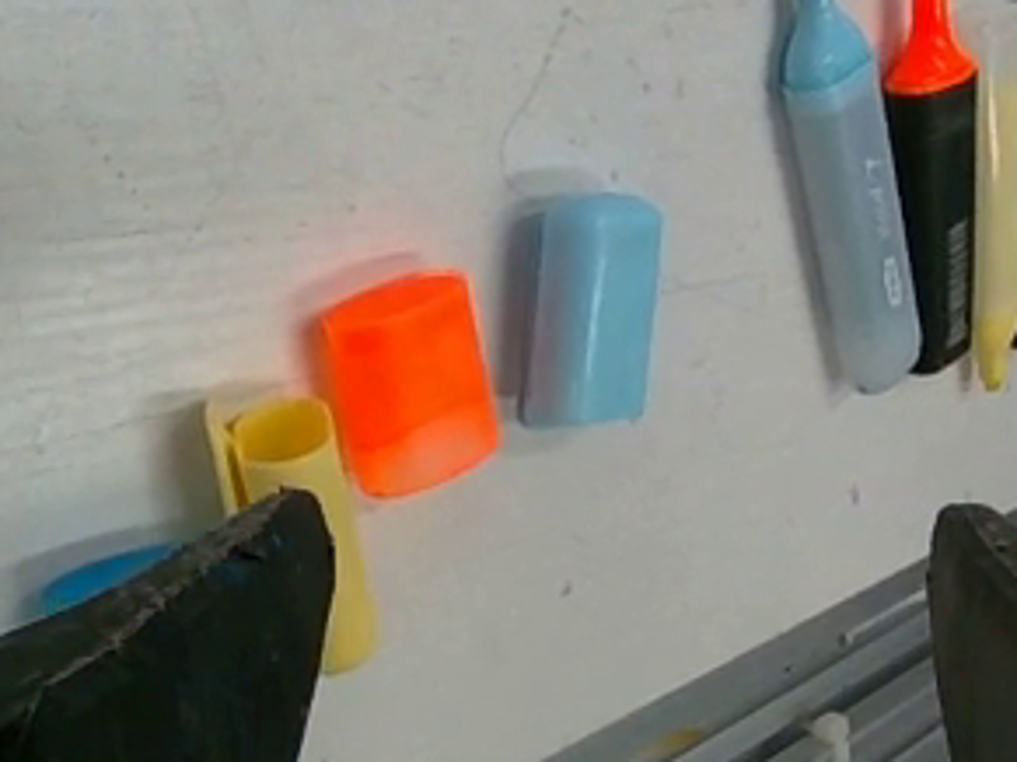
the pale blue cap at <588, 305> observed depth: 24 cm
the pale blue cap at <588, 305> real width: 2 cm
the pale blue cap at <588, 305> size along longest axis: 4 cm
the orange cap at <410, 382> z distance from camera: 22 cm
